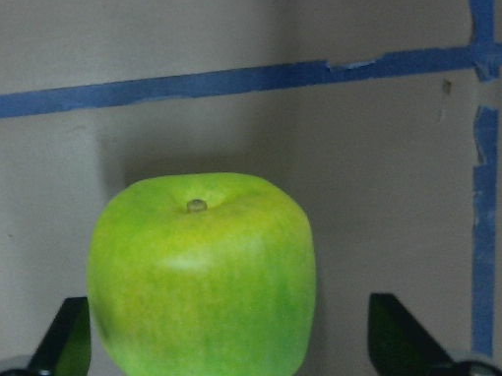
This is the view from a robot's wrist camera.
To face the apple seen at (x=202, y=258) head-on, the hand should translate 0.9 cm left and 2.7 cm up.
